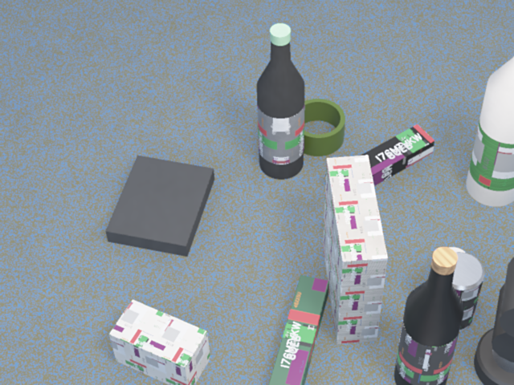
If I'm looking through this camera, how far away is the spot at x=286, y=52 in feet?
5.0 feet.
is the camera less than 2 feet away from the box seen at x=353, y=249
Nope.
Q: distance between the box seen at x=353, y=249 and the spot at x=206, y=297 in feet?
1.0 feet.
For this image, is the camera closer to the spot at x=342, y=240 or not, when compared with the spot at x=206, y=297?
Yep.
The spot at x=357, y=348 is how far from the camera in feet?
4.9 feet.
